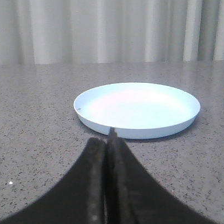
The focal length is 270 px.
Query: From the camera's viewpoint, is the surface at (x=171, y=53) closer in than the surface at (x=220, y=126)? True or false?
Result: False
Query: I'm wondering how far the surface at (x=214, y=23) is from the plate at pixel (x=137, y=109). Measure in centimetres. Tell me briefly.
Result: Best guess: 45.1 cm.
Query: How far does the surface at (x=92, y=155) sit from the surface at (x=171, y=46)? Measure in centimetres. Tell me briefly.
Result: Straight line: 69.5 cm.
